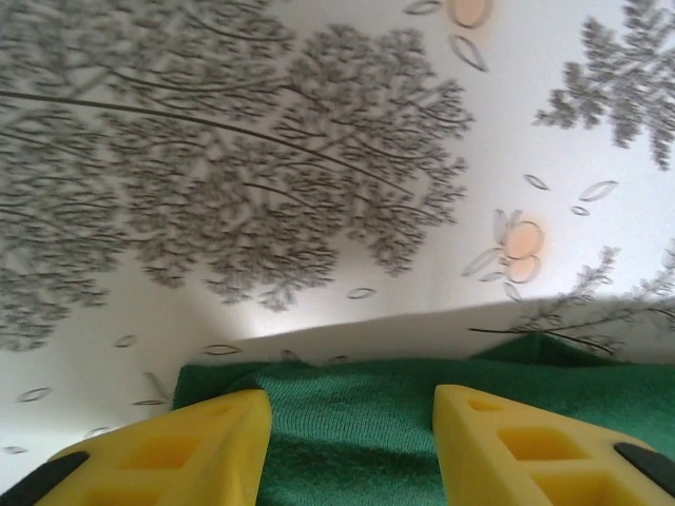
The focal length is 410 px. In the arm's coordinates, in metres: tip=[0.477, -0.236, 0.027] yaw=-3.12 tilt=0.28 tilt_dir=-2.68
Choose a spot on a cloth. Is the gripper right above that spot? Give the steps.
Cloth: pixel (352, 442)
Where the gripper would land: (349, 403)
Offset right in the picture ~ 0.000 m
Offset up in the picture ~ -0.009 m
Picture right, in the arm's axes = (cos(yaw), sin(yaw)) = (cos(-3.12), sin(-3.12)) = (-1.000, -0.022)
Picture up, in the arm's axes = (-sin(yaw), cos(yaw)) = (0.022, -1.000)
Move = offset right * picture right + offset up * picture up = 0.000 * (-1.000, -0.022) + (-0.009) * (0.022, -1.000) = (0.000, 0.009) m
Target = tip + move = (0.477, -0.236) + (0.000, 0.009) = (0.477, -0.227) m
Length of the move = sqrt(0.000**2 + 0.009**2) = 0.009 m
Lined up (within 0.02 m)? 0.009 < 0.02, so yes
